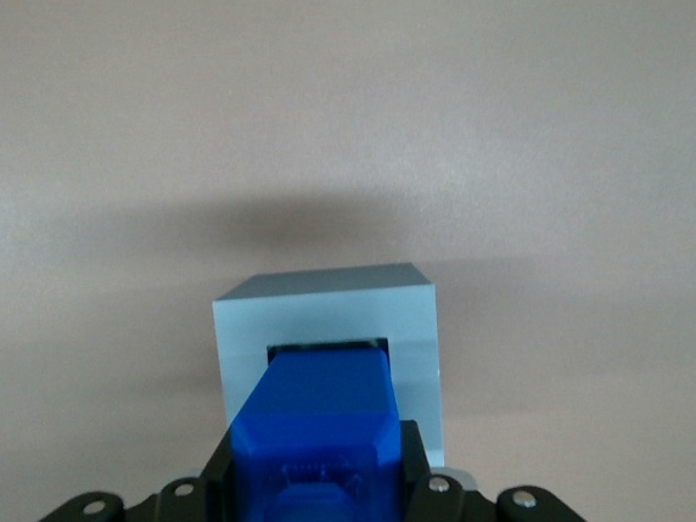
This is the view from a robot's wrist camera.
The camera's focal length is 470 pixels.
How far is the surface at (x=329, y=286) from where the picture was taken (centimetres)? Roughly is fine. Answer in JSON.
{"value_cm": 21}
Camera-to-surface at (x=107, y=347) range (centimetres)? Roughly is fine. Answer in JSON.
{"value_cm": 28}
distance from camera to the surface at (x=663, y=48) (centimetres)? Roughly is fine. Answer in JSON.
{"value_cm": 25}
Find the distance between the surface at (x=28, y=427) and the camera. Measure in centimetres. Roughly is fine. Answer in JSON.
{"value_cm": 28}
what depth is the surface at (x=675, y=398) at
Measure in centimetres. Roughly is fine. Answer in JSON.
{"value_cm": 27}
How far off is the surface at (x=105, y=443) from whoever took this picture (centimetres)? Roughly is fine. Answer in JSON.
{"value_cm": 28}
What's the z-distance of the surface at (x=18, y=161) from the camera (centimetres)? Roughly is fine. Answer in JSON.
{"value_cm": 27}
